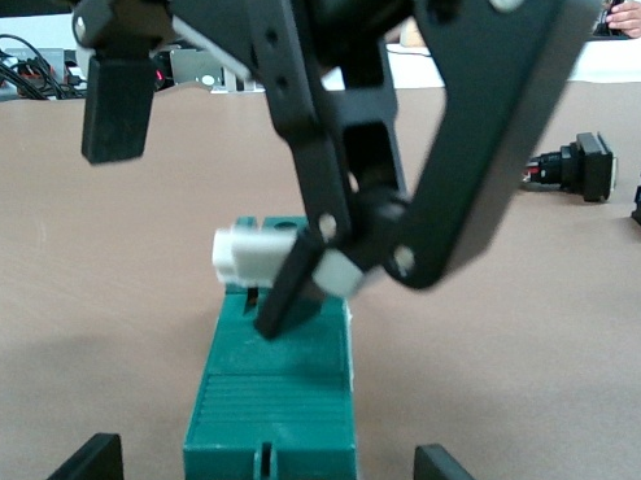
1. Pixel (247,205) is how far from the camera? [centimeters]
33.2 centimeters
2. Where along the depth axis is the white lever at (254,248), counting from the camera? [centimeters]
14.5 centimeters
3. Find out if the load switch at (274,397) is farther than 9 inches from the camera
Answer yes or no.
No
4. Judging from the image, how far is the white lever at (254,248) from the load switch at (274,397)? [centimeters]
4.2 centimeters
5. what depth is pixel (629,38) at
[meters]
1.383 meters
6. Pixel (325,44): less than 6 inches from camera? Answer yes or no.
Yes
